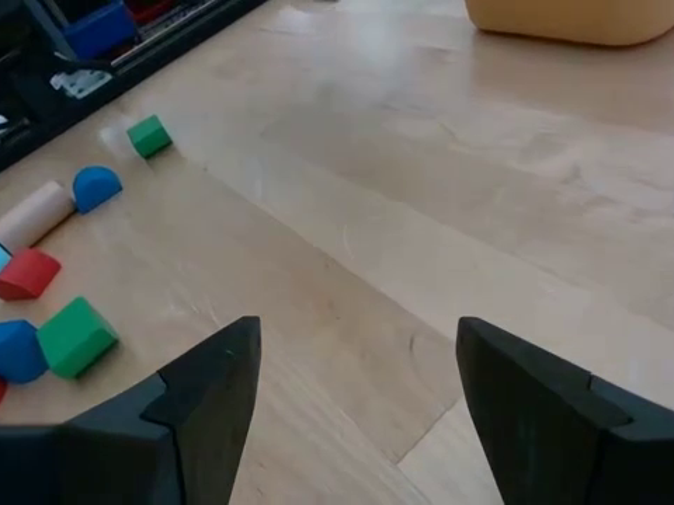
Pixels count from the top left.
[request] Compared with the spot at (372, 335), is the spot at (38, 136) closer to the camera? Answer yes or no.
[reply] no
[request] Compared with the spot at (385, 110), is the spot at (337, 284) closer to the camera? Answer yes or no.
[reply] yes
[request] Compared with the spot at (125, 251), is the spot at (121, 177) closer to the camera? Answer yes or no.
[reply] no
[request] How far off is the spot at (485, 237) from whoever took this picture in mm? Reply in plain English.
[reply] I'd say 205 millimetres.
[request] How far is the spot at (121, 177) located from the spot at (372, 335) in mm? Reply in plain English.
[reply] Around 297 millimetres.
